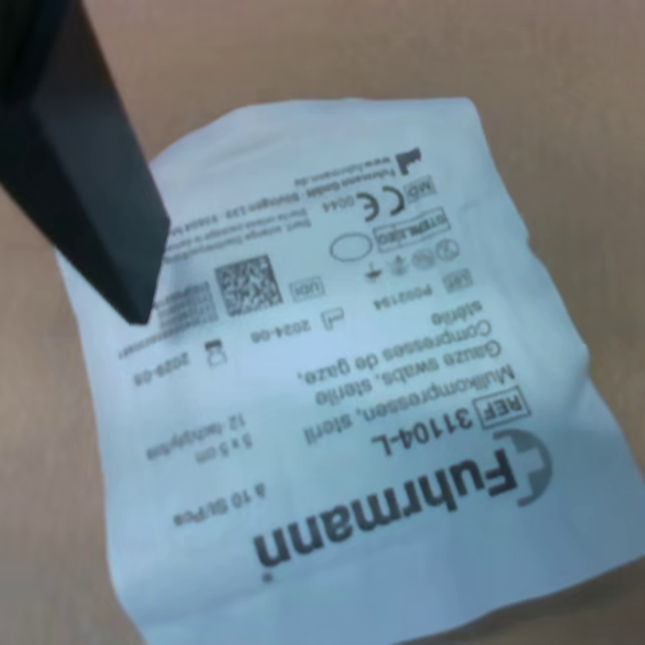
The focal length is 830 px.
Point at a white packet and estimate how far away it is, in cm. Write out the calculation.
Location: (363, 446)
Edges: (102, 457), (555, 293)
Apparent size = √((555 - 102)² + (457 - 293)²) = 482 px
Physical size ≈ 7.0 cm
Distance = focal length · physical size / apparent size = 830 · 7.0 / 482 = 12.1 cm
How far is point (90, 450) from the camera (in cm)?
13.9
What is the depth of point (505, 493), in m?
0.113
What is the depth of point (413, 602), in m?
0.110
